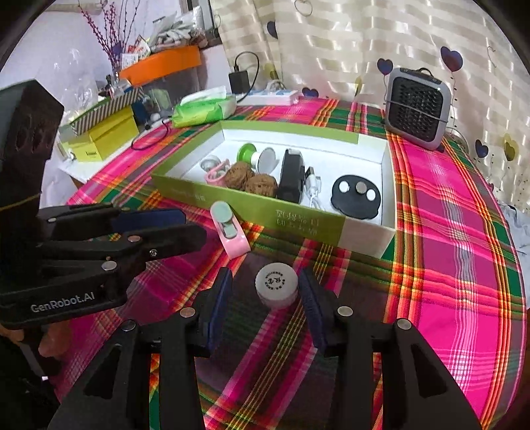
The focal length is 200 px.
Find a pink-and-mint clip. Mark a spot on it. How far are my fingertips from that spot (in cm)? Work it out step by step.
Where the fingertips would meet: at (266, 277), depth ≈ 12.9 cm
Pink-and-mint clip: at (228, 230), depth ≈ 15.5 cm
Ahead = object depth - fingertip depth = 15.5 - 12.9 = 2.6 cm
Right of the fingertips ≈ -2.8 cm
Down from the fingertips ≈ -3.0 cm
Total distance = sqrt(ahead^2 + right^2 + down^2) = sqrt(2.6^2 + (-2.8)^2 + (-3.0)^2) = 4.9 cm
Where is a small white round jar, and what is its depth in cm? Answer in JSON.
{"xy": [276, 287], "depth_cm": 12.1}
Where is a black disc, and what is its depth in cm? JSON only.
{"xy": [356, 195], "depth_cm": 16.6}
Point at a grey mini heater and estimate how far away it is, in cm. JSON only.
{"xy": [417, 108], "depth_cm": 22.7}
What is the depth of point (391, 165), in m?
0.169
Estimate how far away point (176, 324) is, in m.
0.069
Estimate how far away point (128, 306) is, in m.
0.135
